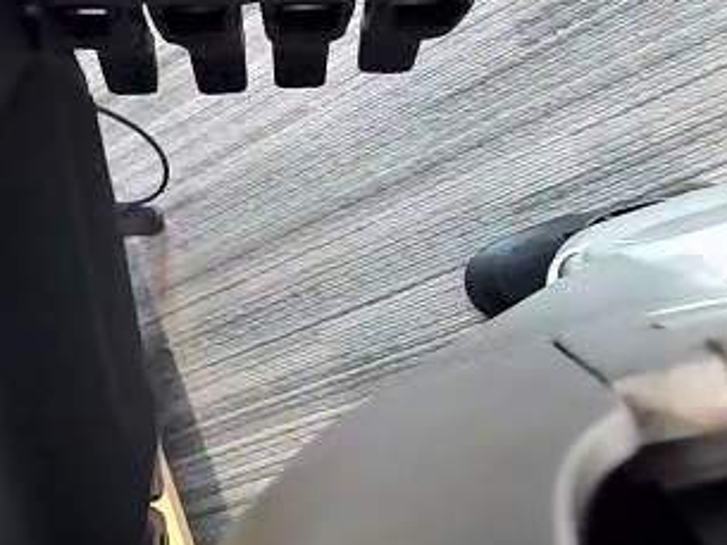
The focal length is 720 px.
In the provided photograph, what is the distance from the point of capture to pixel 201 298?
2.112 ft

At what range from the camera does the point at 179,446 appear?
0.662 m

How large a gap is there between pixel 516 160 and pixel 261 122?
8.37 inches

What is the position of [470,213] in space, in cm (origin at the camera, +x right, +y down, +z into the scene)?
(8.0, -4.7, 57.1)

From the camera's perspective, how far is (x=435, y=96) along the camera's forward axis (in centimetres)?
57.2

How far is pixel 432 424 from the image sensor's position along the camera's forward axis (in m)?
0.083

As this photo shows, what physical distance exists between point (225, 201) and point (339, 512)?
57.4 cm

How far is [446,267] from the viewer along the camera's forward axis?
0.579 m

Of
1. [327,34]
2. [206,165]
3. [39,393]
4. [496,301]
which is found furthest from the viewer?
[206,165]

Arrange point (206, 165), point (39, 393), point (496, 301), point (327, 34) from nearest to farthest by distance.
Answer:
1. point (39, 393)
2. point (327, 34)
3. point (496, 301)
4. point (206, 165)

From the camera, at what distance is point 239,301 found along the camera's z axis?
63.2 centimetres

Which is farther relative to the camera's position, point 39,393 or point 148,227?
point 148,227

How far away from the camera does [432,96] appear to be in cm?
57.1

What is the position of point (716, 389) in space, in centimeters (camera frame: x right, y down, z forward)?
(3.3, 1.1, 7.8)

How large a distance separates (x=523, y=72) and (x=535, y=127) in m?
0.042

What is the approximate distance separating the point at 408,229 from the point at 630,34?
0.208 meters

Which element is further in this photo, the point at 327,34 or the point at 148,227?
the point at 148,227

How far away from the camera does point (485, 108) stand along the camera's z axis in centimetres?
56.2

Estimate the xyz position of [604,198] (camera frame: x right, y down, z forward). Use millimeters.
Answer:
(166, -54, 545)

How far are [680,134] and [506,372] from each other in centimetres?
49.0

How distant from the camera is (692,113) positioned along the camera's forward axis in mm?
526

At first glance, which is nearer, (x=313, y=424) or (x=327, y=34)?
(x=327, y=34)
